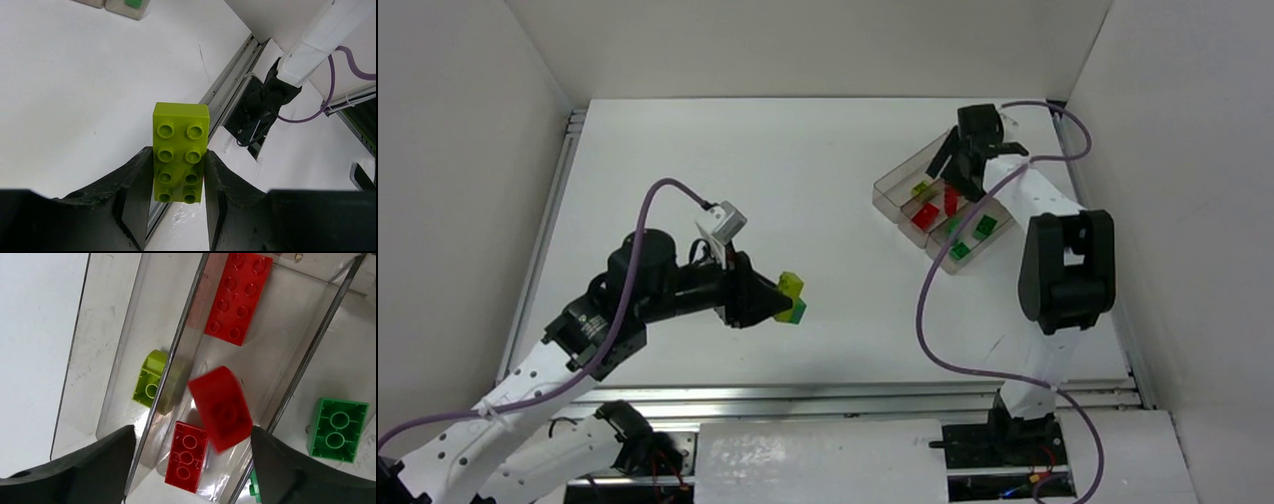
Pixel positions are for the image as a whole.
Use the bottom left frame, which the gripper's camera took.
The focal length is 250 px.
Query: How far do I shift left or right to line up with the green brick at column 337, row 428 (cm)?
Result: 10.8 cm to the right, more or less.
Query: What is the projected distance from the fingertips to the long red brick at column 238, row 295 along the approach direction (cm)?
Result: The long red brick at column 238, row 295 is 9.4 cm ahead.
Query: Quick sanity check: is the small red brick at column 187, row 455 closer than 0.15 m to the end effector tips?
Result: Yes
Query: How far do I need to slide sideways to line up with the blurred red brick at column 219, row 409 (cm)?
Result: Maybe 1.9 cm to the right.
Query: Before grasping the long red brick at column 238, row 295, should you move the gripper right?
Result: Yes
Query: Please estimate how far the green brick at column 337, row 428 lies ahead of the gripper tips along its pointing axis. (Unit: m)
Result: Still 0.020 m.
